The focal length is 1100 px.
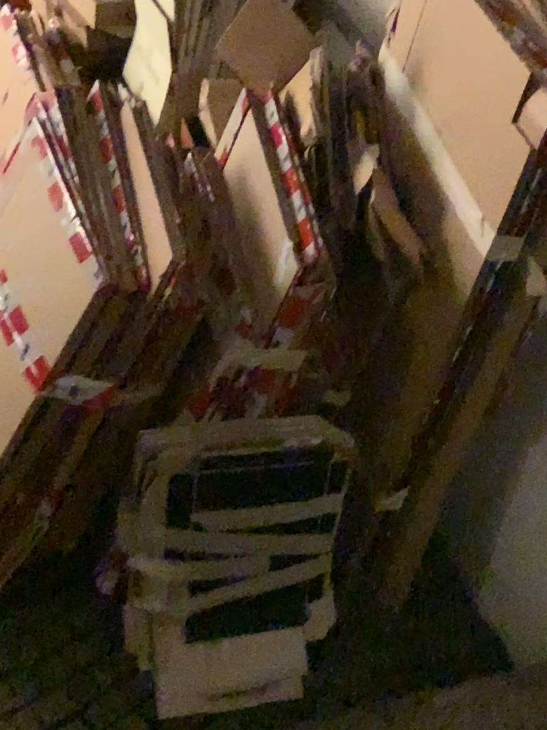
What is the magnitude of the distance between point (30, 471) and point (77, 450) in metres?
0.09

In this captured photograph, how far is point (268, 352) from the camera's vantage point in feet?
6.36

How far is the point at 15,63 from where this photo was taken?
2.71m

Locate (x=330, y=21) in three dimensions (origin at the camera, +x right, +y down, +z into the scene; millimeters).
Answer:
(130, -783, 2518)

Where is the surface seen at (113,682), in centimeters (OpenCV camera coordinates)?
(-31, 62, 217)

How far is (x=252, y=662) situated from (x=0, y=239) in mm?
953

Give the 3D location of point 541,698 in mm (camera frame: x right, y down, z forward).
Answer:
(507, 631, 2036)

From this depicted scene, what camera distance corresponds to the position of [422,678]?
2221mm

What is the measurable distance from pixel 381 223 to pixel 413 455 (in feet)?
1.47

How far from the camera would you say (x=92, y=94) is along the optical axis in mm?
2229

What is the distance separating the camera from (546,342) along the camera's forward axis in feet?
6.27

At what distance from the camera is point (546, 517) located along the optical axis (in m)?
2.01

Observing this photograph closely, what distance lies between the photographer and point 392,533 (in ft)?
7.22

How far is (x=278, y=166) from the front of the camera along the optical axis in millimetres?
2036

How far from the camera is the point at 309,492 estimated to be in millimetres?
2109

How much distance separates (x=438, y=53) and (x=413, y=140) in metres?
0.16
